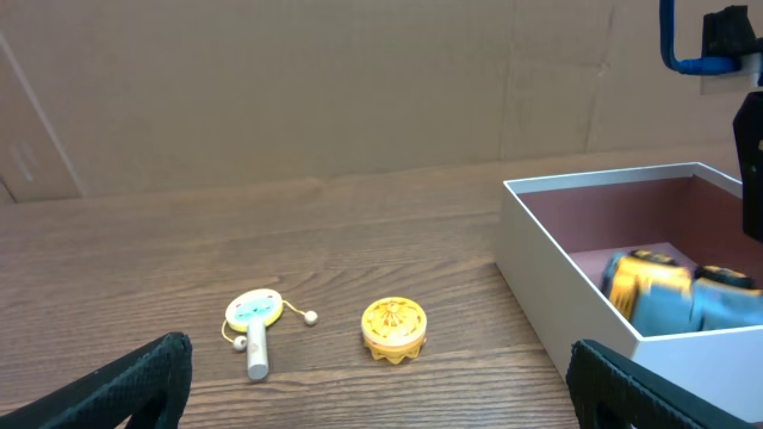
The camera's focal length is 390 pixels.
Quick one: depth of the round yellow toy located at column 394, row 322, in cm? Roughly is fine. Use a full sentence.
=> Seen from the camera, the round yellow toy located at column 394, row 322 lies at a depth of 30 cm.
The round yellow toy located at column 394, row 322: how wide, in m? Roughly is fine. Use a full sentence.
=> The true width of the round yellow toy located at column 394, row 322 is 0.05 m.
